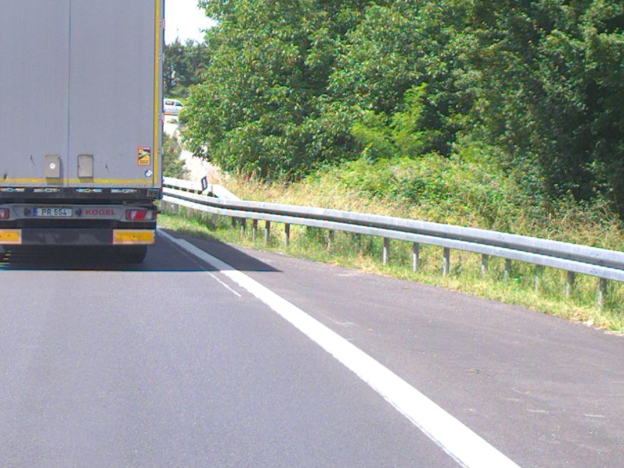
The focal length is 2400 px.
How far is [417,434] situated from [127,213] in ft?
66.8

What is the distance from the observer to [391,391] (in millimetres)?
14676

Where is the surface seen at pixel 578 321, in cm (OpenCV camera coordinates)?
(254, 82, 2302)

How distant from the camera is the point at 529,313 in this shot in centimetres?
2380

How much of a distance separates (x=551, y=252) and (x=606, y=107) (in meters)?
8.53

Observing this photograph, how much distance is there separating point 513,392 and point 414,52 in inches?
2317

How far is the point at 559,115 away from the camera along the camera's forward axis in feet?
130

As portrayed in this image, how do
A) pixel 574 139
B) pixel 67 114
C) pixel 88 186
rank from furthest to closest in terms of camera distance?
1. pixel 574 139
2. pixel 88 186
3. pixel 67 114

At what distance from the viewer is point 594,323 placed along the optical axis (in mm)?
23416

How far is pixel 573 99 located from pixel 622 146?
1181 millimetres

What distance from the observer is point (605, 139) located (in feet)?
125

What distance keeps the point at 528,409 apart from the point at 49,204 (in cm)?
1884

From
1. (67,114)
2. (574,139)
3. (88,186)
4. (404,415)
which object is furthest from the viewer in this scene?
(574,139)

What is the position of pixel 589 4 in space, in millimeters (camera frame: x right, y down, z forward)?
(4177, -3438, 36294)

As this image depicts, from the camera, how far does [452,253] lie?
1399 inches

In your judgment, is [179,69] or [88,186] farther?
[88,186]

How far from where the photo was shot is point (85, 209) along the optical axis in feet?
113

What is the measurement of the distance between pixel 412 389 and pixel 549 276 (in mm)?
14503

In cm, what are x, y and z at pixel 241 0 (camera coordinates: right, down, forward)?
(-235, -768, 7930)

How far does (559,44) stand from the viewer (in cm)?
3821

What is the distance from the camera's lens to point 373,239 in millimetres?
36533
